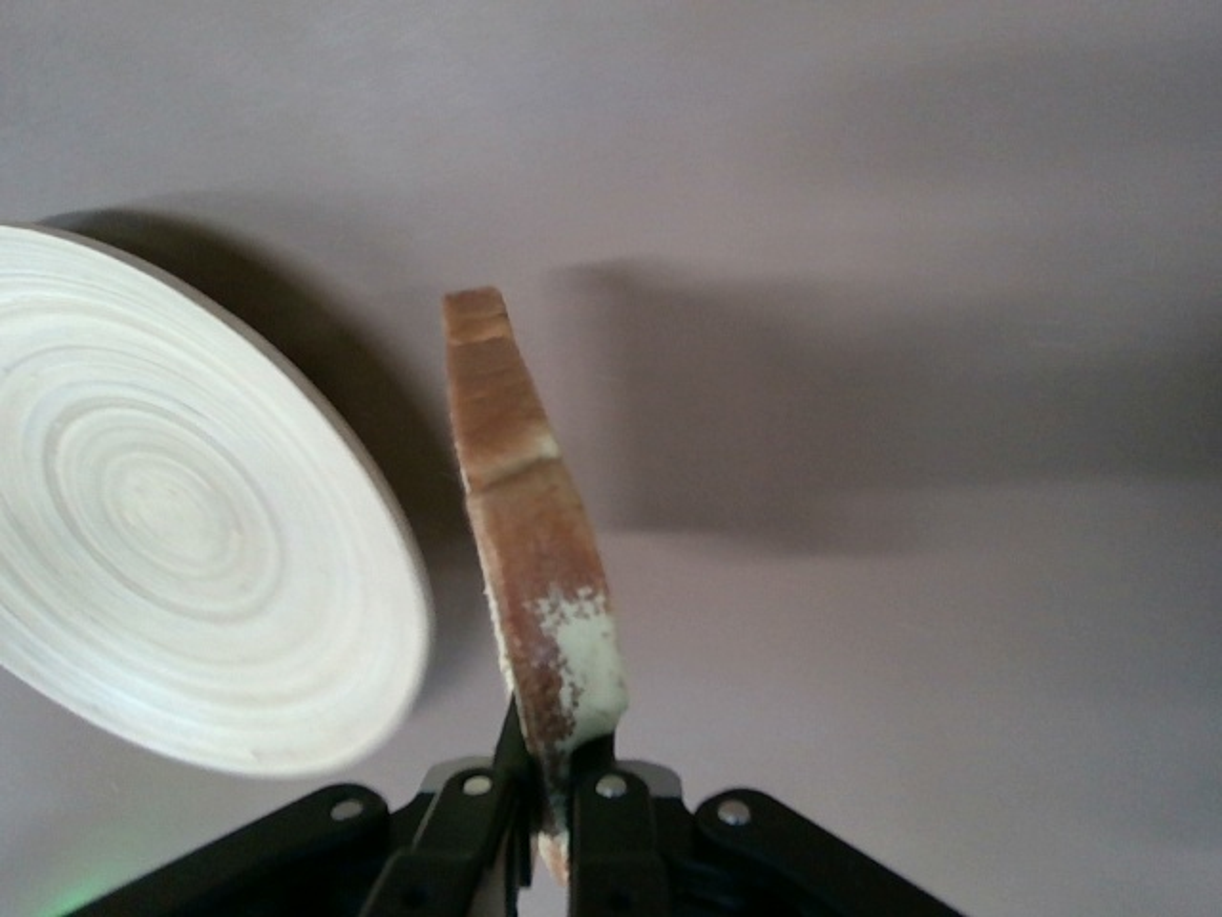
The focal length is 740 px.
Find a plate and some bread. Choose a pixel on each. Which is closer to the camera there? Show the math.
Plate: pixel (184, 574), depth ≈ 38.4 cm
Bread: pixel (527, 516), depth ≈ 11.7 cm
Comparison: 11.7 < 38.4
Closer to the camera: bread
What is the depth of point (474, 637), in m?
0.38
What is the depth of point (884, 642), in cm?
32.9
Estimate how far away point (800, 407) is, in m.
0.28
